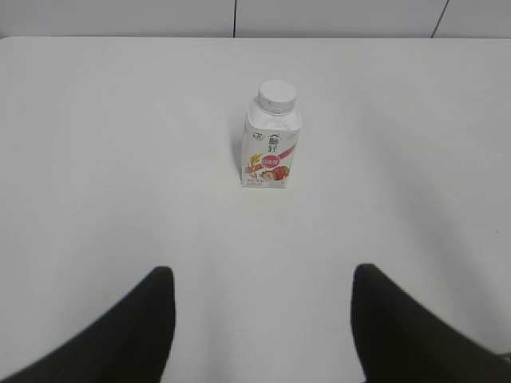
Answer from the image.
Input: Can you tell whether the bottle is broader than 5 inches?
A: No B: Yes
Output: A: No
Input: Quick one: is the round white cap under 0.7 inches wide?
A: Yes B: No
Output: B: No
Input: Let me know the length of the bottle.
A: 7.1 inches B: 4.9 inches
Output: B: 4.9 inches
Input: What's the camera depth reading for the bottle?
A: 27.4 inches B: 15.9 inches
Output: B: 15.9 inches
